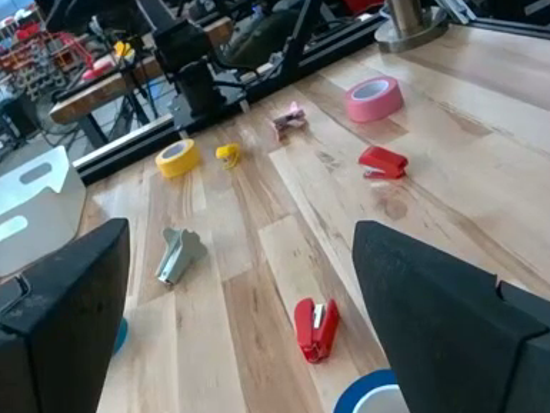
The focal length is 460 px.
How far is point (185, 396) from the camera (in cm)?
30.6
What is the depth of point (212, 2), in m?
1.897
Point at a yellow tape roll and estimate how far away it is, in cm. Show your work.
Location: (179, 157)
Edge pixels: (159, 168), (198, 149)
Apparent size = √((198 - 159)² + (168 - 149)²) = 43 px
True size ≈ 5.9 cm
Distance = focal length · true size / apparent size = 460 · 5.9 / 43 = 63.1 cm
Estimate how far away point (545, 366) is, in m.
0.055
